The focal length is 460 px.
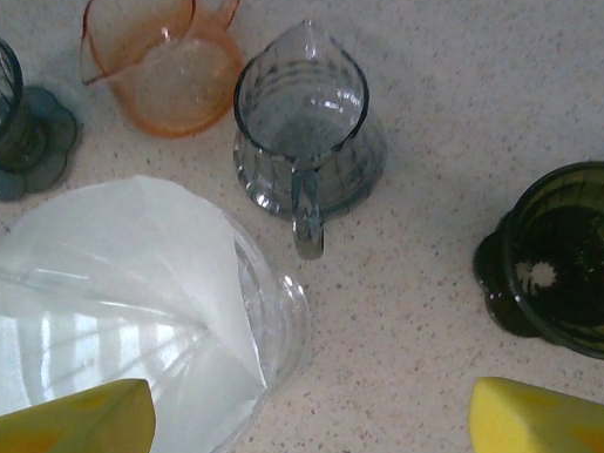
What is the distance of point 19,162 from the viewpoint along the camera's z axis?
0.353 meters

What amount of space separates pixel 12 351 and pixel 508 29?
1.270ft

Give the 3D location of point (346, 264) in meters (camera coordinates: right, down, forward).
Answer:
(0.032, 0.028, 0.331)

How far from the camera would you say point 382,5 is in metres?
0.375

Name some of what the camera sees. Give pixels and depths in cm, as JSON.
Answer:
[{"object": "green dripper", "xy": [596, 256], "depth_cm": 28.8}, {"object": "grey jug", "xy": [302, 137], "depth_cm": 35.4}, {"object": "orange jug", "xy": [168, 56], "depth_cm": 38.0}]

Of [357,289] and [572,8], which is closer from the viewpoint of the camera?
[357,289]

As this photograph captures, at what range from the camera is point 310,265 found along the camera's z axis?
333 mm

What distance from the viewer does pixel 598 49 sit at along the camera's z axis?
35.1cm

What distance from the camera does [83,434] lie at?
0.222 ft

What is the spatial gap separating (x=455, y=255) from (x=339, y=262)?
0.083m

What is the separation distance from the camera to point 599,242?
0.282 m

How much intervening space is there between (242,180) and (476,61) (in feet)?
0.672

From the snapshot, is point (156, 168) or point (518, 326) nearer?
point (518, 326)

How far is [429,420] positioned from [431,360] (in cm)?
3.9

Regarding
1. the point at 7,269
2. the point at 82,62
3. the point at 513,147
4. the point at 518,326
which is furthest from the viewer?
the point at 82,62

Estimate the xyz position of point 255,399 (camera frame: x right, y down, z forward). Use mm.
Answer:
(-15, 54, 143)

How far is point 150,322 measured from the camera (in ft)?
0.668

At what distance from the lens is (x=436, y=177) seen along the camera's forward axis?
1.113 feet
